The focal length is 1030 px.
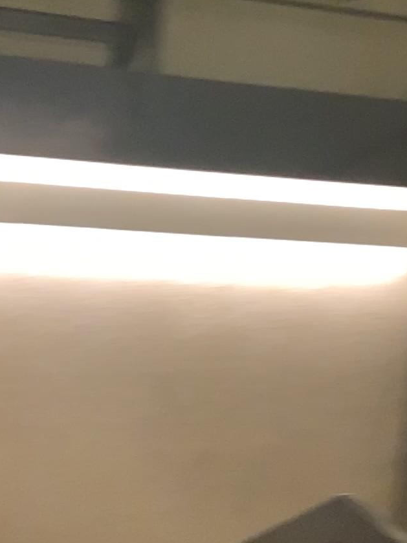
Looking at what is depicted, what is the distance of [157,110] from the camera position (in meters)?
3.97

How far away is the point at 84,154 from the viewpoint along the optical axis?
3.94 meters

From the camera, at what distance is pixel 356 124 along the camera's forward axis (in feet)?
13.8

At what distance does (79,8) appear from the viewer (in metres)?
3.68

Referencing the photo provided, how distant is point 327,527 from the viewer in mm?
2008

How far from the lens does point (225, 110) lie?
4039 millimetres

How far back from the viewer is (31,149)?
3881 mm
